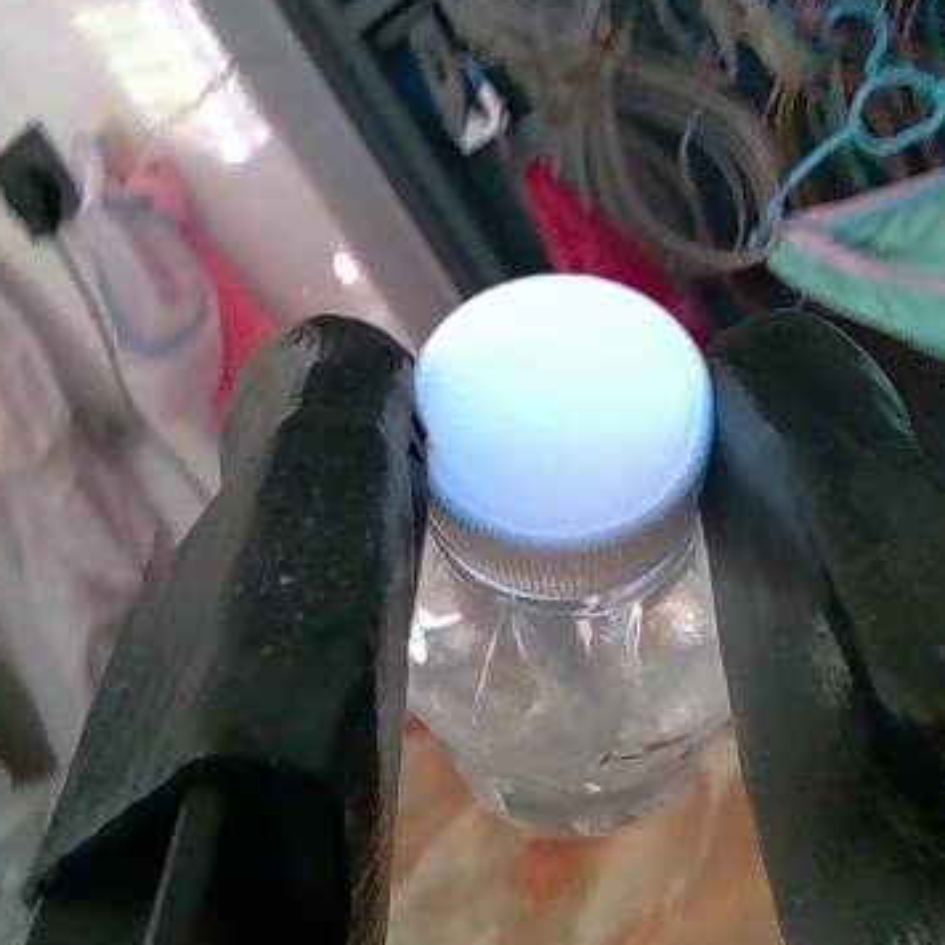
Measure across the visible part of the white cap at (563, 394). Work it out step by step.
Real span ≈ 3.0 cm
Endpoints: (547, 278), (591, 593)
Apparent span = √((591 − 547)² + (593 − 278)²) = 318 px
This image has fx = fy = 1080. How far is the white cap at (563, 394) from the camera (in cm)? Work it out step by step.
Distance = focal length × real span ÷ apparent span = 1080 × 3.0 ÷ 318 = 10.2 cm
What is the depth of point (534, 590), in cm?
9.7
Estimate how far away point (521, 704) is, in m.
0.12
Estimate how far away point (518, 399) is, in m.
0.10
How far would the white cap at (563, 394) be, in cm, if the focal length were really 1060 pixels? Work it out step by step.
Distance = focal length × real span ÷ apparent span = 1060 × 3.0 ÷ 318 = 10.0 cm
